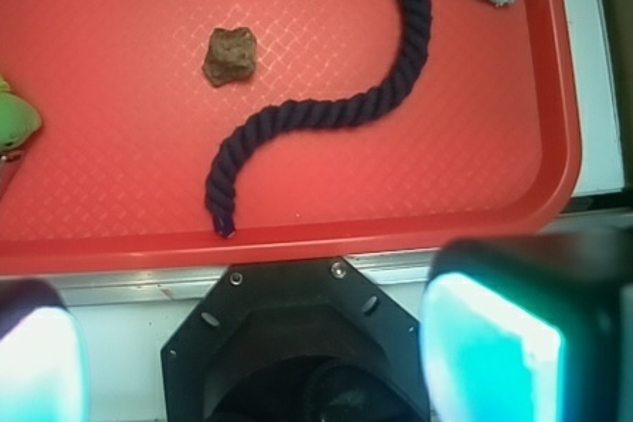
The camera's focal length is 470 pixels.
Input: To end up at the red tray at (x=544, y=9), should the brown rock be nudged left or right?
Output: right
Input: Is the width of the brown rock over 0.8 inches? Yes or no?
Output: yes
